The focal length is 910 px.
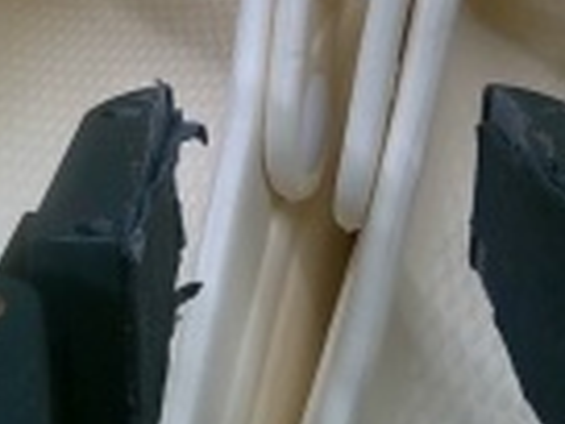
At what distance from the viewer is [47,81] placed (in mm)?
221

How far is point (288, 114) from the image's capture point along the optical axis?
0.13 m

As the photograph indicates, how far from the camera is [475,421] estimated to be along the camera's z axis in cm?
16.9

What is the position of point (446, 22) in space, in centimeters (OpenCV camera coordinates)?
(2.3, -2.7, 12.6)

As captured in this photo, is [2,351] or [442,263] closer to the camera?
[2,351]

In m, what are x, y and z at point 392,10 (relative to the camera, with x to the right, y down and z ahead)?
(0.015, -0.028, 0.124)

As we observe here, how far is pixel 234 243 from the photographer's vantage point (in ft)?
0.43

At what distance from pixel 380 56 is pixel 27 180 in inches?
4.40

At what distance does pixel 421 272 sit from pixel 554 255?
10.3cm

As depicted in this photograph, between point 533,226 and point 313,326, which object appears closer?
point 533,226

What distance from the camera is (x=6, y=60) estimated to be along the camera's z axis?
225 mm

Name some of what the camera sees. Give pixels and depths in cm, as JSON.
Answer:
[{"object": "heels", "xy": [321, 93], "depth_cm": 13.3}]

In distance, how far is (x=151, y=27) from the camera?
0.731 ft

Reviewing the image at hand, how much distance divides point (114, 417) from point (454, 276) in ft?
0.38

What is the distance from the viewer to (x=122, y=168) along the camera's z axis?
8.5cm

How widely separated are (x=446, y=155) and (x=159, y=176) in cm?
11.6

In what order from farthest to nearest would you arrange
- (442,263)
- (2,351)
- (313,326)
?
(442,263) → (313,326) → (2,351)

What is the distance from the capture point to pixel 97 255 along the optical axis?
7.4cm
